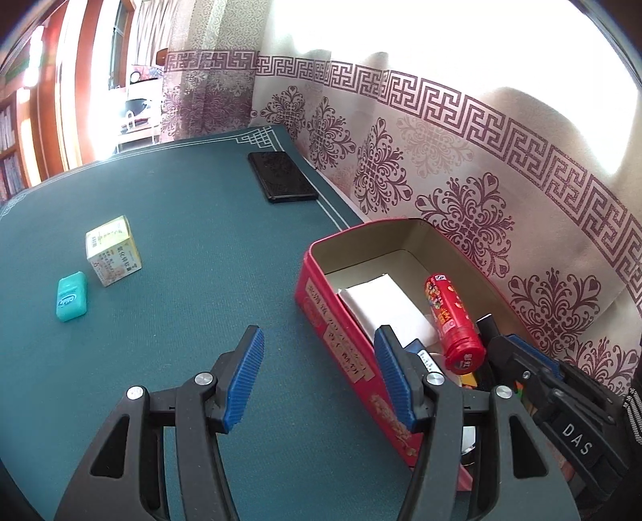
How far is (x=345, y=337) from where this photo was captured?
171 mm

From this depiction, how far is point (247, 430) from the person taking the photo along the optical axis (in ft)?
0.476

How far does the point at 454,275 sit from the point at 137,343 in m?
0.344

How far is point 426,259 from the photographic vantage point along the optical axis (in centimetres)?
29.8

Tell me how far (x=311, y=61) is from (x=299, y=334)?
1.646ft

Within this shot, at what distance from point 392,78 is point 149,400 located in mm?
351

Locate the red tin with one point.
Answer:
(321, 305)

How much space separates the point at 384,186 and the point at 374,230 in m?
0.095

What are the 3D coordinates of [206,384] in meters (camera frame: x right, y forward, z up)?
(-0.038, 0.072, -0.040)

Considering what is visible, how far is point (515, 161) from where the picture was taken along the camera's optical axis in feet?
0.568

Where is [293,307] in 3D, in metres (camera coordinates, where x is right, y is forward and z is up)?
(-0.022, 0.229, -0.037)

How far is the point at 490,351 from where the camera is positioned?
12.8 centimetres

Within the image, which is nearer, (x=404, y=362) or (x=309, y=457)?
(x=404, y=362)

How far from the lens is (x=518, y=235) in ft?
0.630

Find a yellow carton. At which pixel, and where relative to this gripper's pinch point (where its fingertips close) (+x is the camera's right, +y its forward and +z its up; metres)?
(112, 251), offset (-0.192, 0.042, 0.050)

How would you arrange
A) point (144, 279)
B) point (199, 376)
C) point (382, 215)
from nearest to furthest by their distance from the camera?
1. point (199, 376)
2. point (144, 279)
3. point (382, 215)

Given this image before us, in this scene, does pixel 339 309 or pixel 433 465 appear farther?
pixel 339 309

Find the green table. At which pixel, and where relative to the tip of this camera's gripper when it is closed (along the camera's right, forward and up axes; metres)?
(180, 360), offset (-0.110, 0.036, -0.040)

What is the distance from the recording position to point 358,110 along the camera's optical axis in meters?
0.324

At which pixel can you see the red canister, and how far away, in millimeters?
(454,317), 163 millimeters

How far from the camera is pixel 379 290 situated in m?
0.203

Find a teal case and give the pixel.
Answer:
[70, 297]
